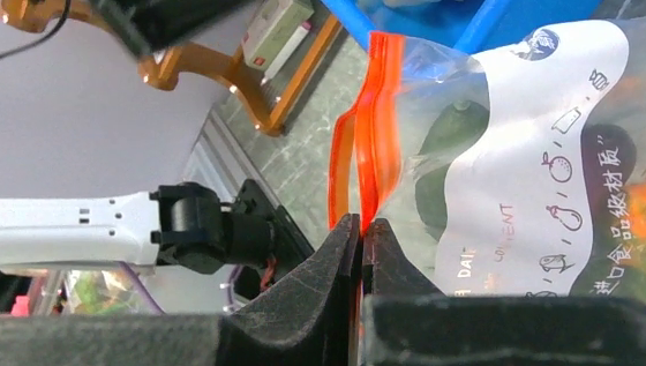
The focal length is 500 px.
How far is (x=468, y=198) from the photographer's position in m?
0.157

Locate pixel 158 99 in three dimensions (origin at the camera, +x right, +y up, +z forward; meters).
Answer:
(-0.250, 0.128, 0.800)

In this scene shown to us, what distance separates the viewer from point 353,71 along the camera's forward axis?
576 millimetres

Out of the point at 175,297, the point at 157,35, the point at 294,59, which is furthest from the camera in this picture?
the point at 175,297

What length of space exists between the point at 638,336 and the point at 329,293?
6.4 centimetres

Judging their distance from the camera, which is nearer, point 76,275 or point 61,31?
point 61,31

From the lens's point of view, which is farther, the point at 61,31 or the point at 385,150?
the point at 61,31

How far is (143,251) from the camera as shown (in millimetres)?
530

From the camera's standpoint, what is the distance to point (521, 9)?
0.946 feet

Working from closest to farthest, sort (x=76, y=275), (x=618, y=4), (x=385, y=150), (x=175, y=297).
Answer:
(x=385, y=150)
(x=618, y=4)
(x=175, y=297)
(x=76, y=275)

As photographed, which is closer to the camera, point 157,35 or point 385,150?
point 385,150

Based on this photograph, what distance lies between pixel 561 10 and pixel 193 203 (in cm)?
40.3

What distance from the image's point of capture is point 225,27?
706mm

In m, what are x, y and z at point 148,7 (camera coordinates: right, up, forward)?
(-0.075, 0.076, 0.223)

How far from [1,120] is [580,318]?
82.2 cm

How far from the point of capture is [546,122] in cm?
16.0

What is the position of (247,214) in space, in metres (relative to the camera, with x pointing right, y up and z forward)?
(-0.095, -0.040, 0.665)

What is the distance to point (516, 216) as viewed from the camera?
0.160m

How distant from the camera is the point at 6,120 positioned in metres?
0.721

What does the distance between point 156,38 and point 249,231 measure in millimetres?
386

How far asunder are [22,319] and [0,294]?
65.29 inches

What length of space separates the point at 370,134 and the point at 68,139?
732 millimetres

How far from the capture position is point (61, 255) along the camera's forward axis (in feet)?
1.750
